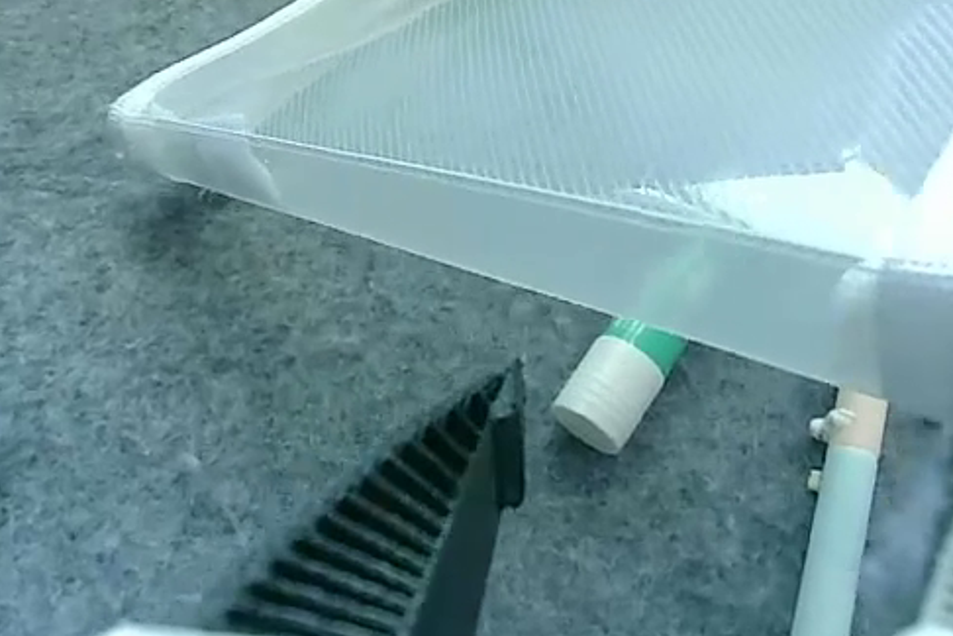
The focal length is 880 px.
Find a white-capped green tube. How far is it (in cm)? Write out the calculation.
Position in the image: (618, 385)
Edge pixels: (583, 358), (652, 403)
Apparent size = √((652 − 583)² + (403 − 358)²) = 82 px
Physical size ≈ 2.0 cm
Depth = focal length × physical size ÷ apparent size = 880 × 2.0 ÷ 82 = 21.5 cm
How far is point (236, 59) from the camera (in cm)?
24.3
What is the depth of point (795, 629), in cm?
19.6
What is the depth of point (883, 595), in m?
0.205
